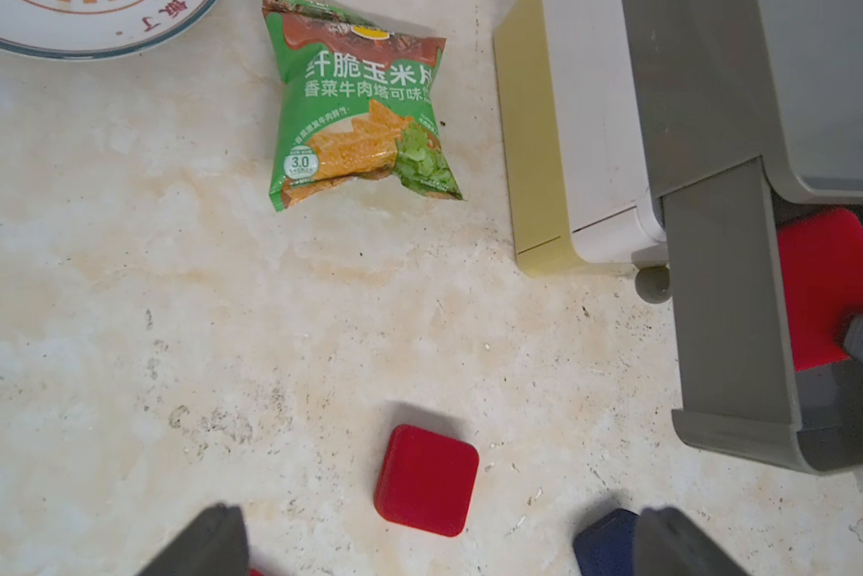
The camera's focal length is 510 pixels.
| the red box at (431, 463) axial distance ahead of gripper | 161 mm |
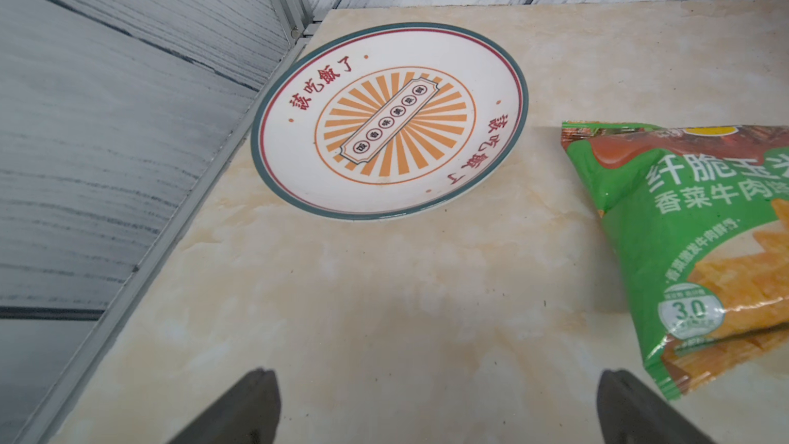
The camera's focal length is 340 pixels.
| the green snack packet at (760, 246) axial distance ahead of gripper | 45 mm |
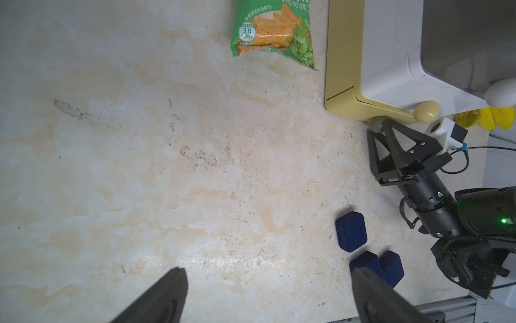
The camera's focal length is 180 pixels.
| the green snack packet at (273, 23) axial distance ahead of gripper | 210 mm |
